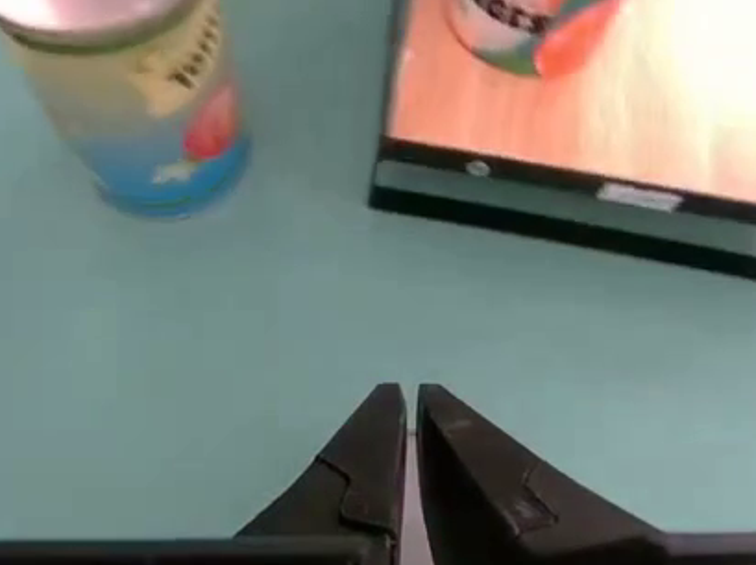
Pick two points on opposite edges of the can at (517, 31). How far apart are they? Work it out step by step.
Physical size ≈ 5.2 cm
Endpoints: (455, 31), (605, 31)
Apparent size = 605 - 455 = 150 px
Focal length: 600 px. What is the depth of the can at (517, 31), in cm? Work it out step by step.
Distance = focal length * physical size / apparent size = 600 * 5.2 / 150 = 20.8 cm
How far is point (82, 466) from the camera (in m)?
0.217
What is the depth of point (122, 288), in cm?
24.0
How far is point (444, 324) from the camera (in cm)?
23.8
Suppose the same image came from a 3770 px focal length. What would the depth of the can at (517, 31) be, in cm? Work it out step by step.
Distance = focal length * physical size / apparent size = 3770 * 5.2 / 150 = 130.7 cm
